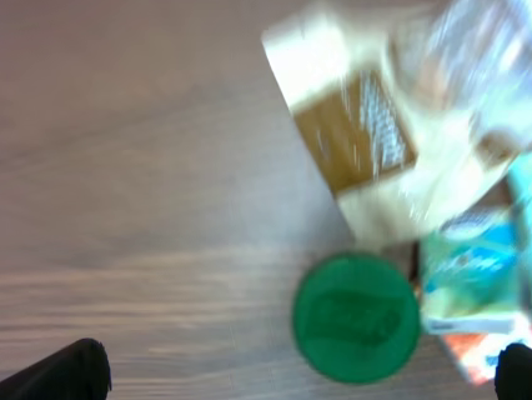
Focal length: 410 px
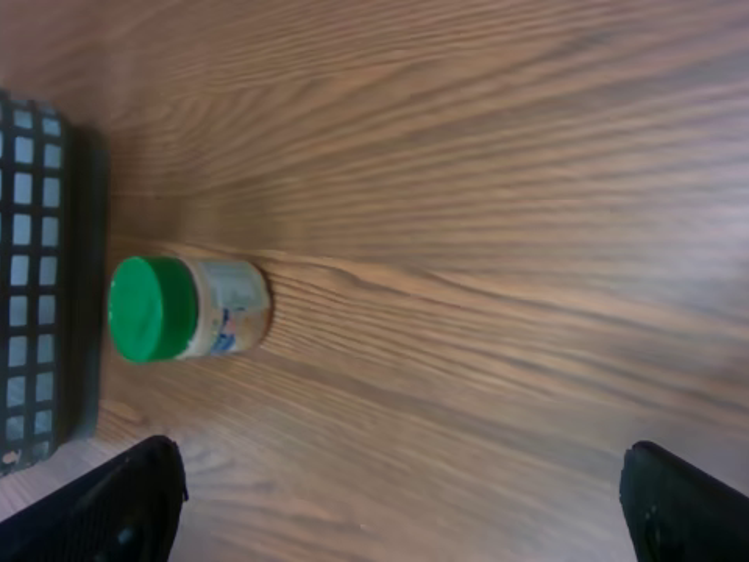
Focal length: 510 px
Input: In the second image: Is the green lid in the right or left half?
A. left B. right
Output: A
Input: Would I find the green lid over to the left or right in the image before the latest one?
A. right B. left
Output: A
